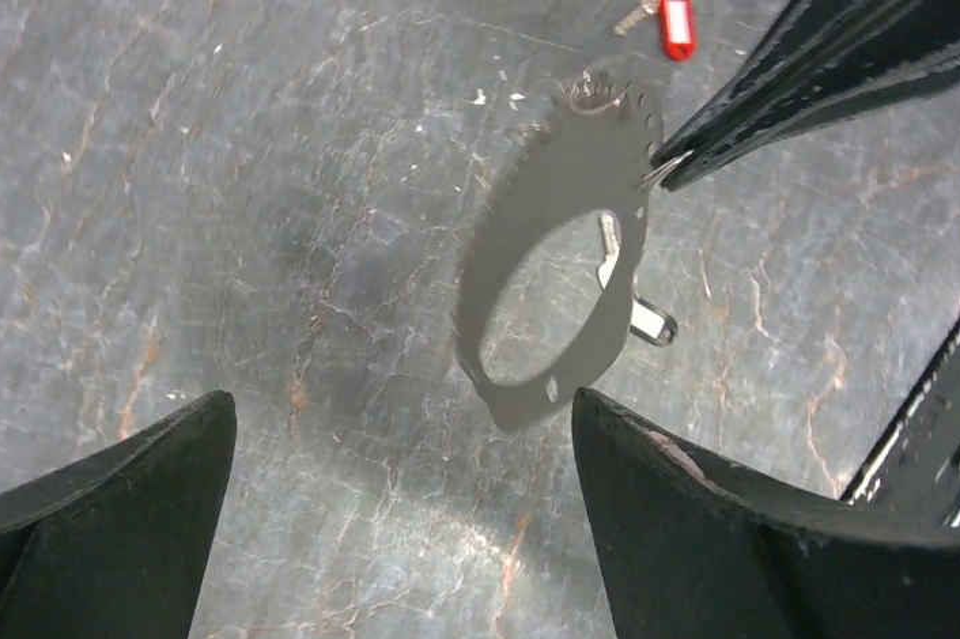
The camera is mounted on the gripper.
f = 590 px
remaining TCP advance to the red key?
13 inches.

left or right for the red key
Right.

